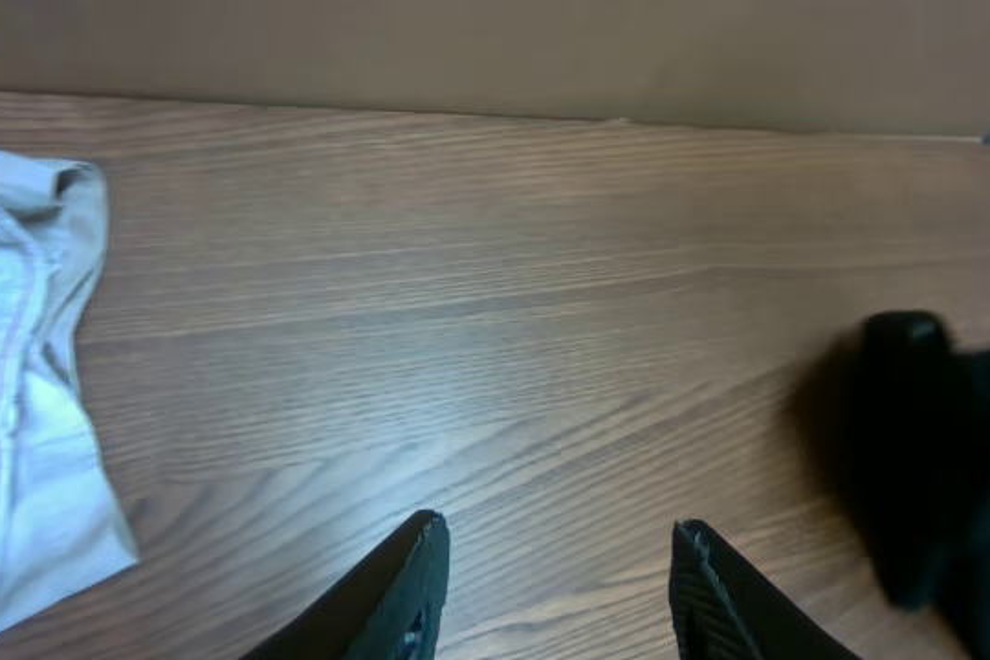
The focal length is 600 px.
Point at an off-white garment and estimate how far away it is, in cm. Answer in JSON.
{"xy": [54, 539], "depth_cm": 27.9}
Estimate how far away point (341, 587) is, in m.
0.067
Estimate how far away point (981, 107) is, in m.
0.784
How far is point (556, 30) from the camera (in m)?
0.435
